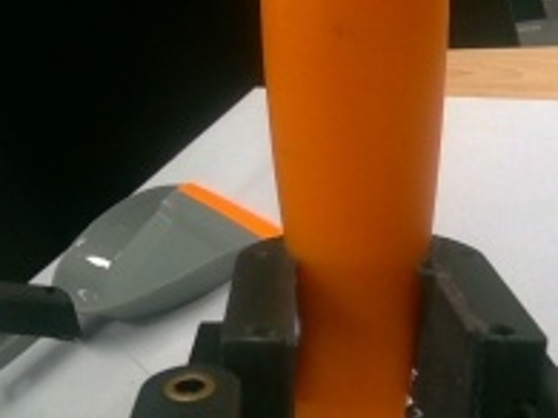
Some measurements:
distance from camera to the spot at pixel x=301, y=181?
[a] 15 cm
[b] 39 cm
[c] 9 cm
[d] 24 cm
=> [c] 9 cm
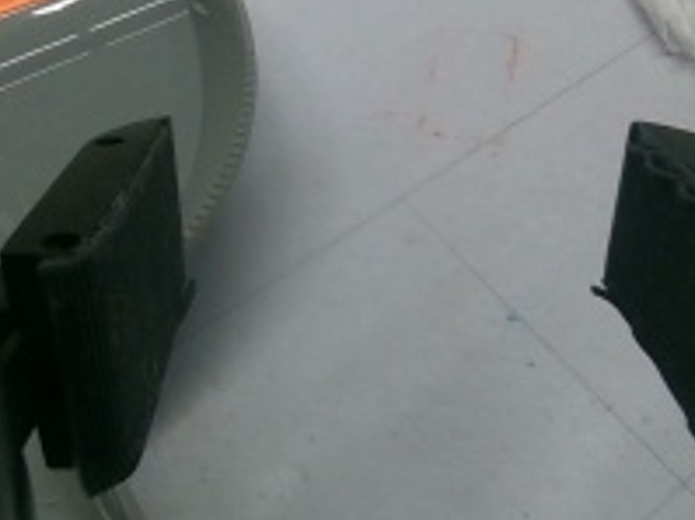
distance from camera to the spot at pixel x=466, y=190?
[a] 10 cm
[b] 20 cm
=> [b] 20 cm
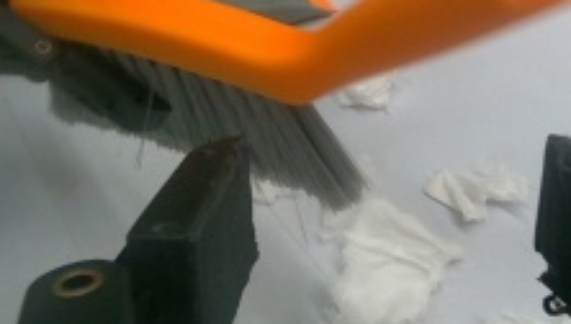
distance from camera to the spot at pixel x=441, y=212?
[a] 29 cm
[b] 55 cm
[c] 105 cm
=> [a] 29 cm
